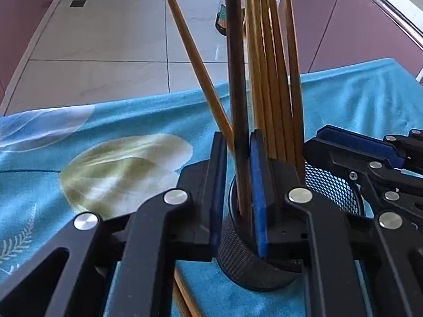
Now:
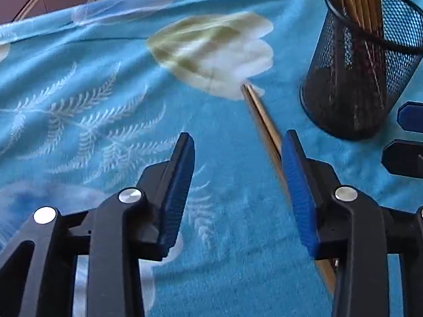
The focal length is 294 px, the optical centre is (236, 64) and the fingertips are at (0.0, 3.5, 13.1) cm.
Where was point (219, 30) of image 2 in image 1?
[133, 162]
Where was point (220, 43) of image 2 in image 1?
[133, 181]
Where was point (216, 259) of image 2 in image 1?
out of view
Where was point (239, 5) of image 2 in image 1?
[158, 123]
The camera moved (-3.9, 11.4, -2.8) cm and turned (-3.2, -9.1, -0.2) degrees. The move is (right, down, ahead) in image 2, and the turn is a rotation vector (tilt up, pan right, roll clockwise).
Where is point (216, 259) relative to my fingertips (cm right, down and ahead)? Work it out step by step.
Same point in image 1: out of view, so can't triangulate
Depth by eye: about 14.5 cm
Right of the camera: about -1.2 cm
Down from the camera: about 11.4 cm
Offset = (right, down, depth) - fingertips = (-1.2, 11.4, 14.5) - (0.0, 3.5, 13.1) = (-1.2, 7.9, 1.4) cm
Would closing now pinch that exact spot? no
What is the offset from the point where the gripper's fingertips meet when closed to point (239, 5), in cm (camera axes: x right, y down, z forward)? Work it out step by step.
Same point in image 1: (158, 123)
Lens distortion: small
Corrected for the turn = (158, 123) rotated by (3.2, 9.1, 0.2) degrees = (207, 104)
Parallax in y = 104 - 5 = 99 px
Pixels from centre = 104 - 64 = 40 px
Depth = (focal length * move down - pixels from centre * move ahead) / parallax = (294 * 11.4 - 40 * (-2.8)) / 99 = (3351.6 - (-112)) / 99 = 3463.6 / 99 = 35.0 cm
Right of the camera = (x - centre x) * depth / focal length = (239 - 236) * 35.0 / 294 = 0.4 cm
Down from the camera = (y - centre y) * depth / focal length = (5 - 64) * 35.0 / 294 = -7.0 cm
Offset = (right, down, depth) - fingertips = (0.4, -7.0, 35.0) - (0.0, 3.5, 13.1) = (0.4, -10.5, 21.9) cm
Would closing now pinch that exact spot? no
